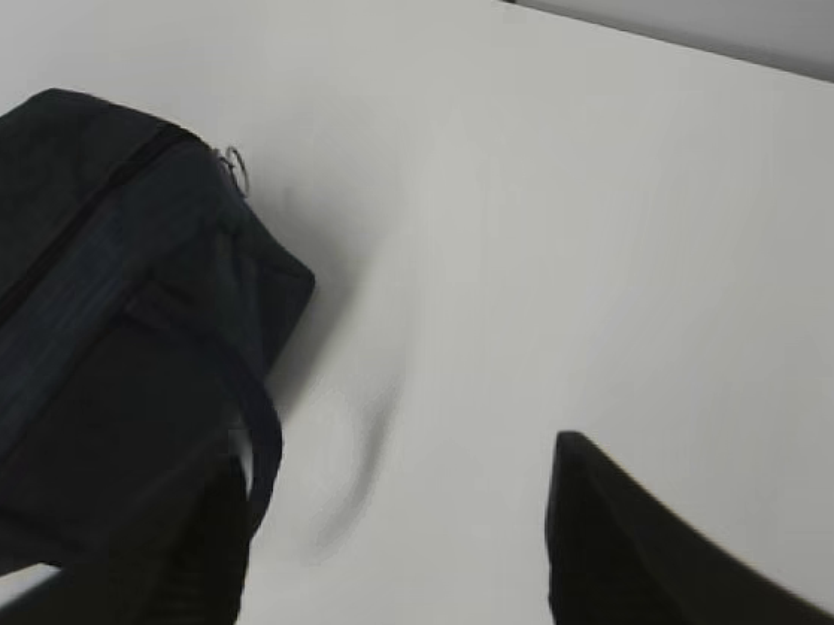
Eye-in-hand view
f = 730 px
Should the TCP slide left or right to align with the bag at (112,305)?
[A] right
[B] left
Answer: [B]
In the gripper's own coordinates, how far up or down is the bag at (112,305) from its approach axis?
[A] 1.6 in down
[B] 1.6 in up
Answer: [A]
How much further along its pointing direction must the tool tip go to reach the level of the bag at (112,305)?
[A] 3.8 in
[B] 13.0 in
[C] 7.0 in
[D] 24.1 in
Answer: [C]
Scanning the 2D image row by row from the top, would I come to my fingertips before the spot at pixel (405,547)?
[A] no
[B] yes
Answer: [B]
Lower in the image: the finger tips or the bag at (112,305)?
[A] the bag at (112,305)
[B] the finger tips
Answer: [B]
